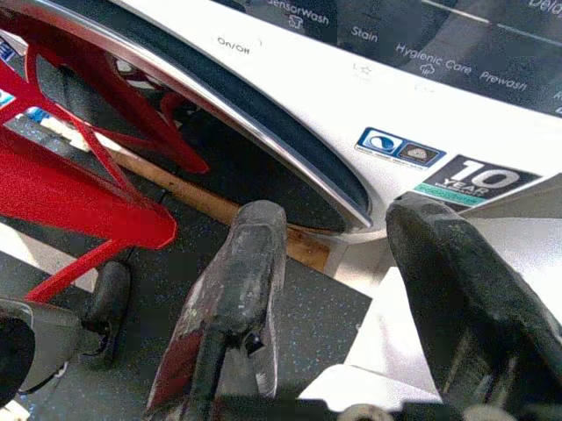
the surface at (73, 397) observed depth	66.6cm
camera proximity the surface at (459, 346) vs the surface at (316, 335)	the surface at (459, 346)
distance from the surface at (9, 196) to the surface at (443, 151)	42.8cm
camera range to the surface at (522, 89)	13.7cm
distant one of the surface at (465, 155), the surface at (9, 196)	the surface at (9, 196)
the surface at (443, 151) distance from viewpoint	19.5cm
